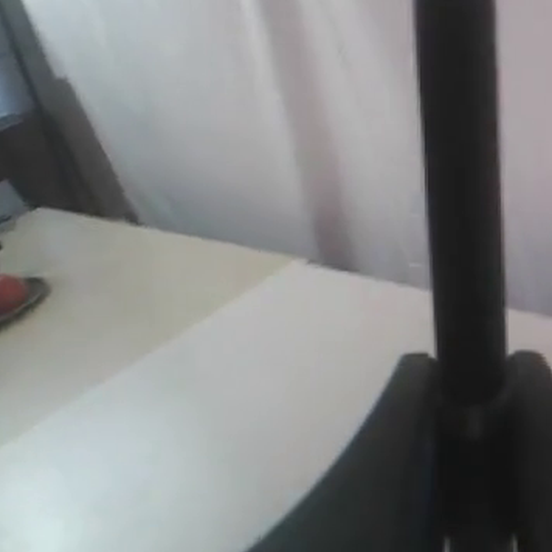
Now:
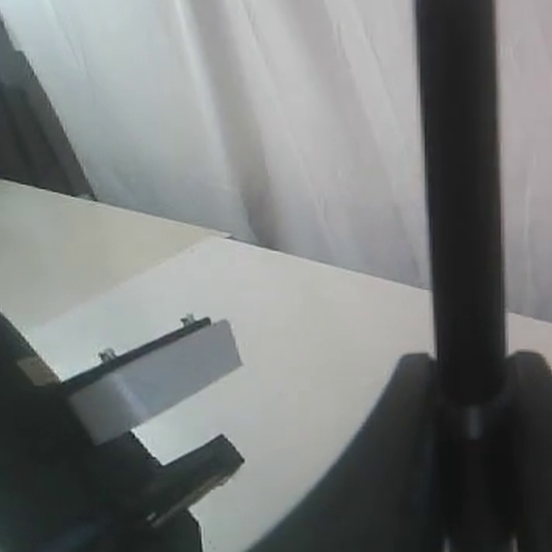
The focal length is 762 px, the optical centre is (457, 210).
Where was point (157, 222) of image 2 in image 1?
[229, 247]
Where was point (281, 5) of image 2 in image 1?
[369, 34]
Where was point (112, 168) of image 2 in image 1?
[164, 192]
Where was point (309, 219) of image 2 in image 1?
[387, 239]
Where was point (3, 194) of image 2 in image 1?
[56, 226]
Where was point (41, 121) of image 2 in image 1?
[83, 148]
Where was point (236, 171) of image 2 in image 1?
[307, 194]
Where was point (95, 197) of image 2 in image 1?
[142, 221]
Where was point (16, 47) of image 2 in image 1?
[59, 76]
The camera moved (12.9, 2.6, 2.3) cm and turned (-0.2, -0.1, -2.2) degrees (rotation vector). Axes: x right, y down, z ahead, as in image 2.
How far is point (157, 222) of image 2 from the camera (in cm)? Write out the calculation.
Same point in image 1: (229, 247)
Lens distortion: small
Without the rotation = (229, 247) rotated by (0.2, 0.1, 2.2) degrees = (229, 236)
Parallax in x = 229 − 157 = 72 px
Pixels from centre = 229 − 457 = -228 px
Depth = (focal length × move right − pixels from centre × move ahead) ÷ parallax = (762 × 12.9 − (-228) × 2.3) ÷ 72 = (9829.8 − (-524.4)) ÷ 72 = 10354.2 ÷ 72 = 143.8 cm
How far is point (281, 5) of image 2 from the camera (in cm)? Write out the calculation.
Same point in image 1: (369, 34)
Lens distortion: small
Without the rotation = (369, 34) rotated by (0.2, 0.1, 2.2) degrees = (377, 28)
Parallax in x = 377 − 281 = 96 px
Pixels from centre = 377 − 457 = -80 px
Depth = (focal length × move right − pixels from centre × move ahead) ÷ parallax = (762 × 12.9 − (-80) × 2.3) ÷ 96 = (9829.8 − (-184)) ÷ 96 = 10013.8 ÷ 96 = 104.3 cm
